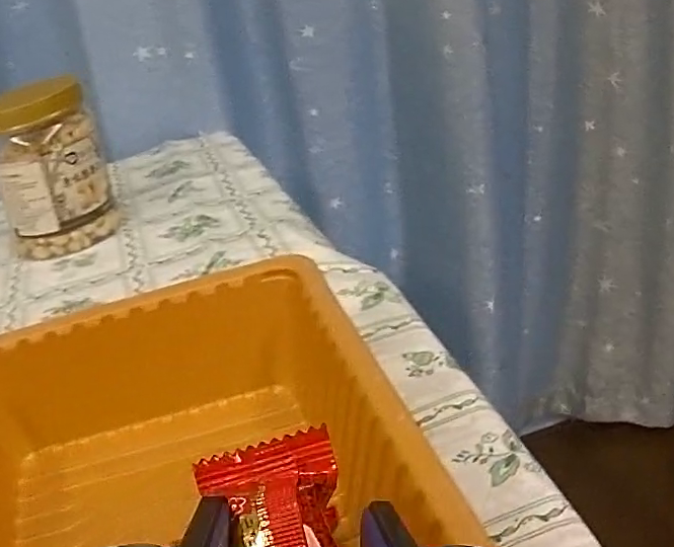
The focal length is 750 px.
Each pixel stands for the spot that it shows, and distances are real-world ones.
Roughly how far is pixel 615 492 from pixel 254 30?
101.0cm

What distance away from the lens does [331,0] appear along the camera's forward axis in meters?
0.95

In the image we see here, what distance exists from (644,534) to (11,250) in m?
1.11

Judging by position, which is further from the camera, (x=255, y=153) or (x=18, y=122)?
(x=255, y=153)

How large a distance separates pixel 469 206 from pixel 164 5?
478mm

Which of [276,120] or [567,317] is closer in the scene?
[276,120]

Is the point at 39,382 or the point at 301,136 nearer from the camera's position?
the point at 39,382

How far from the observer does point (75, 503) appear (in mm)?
358

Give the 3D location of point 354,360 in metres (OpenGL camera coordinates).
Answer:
(0.008, -0.037, -0.329)

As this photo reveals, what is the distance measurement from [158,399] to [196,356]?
1.29 inches

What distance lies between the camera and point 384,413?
29.0 cm

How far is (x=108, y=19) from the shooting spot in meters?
0.83

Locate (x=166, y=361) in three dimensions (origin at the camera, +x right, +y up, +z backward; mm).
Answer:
(-93, -48, -408)

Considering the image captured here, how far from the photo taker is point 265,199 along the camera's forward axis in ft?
2.19

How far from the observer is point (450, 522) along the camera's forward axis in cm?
23.6

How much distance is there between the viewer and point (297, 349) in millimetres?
405

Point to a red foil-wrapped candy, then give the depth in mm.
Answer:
(284, 529), 131 mm

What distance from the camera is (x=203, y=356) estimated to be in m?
0.41
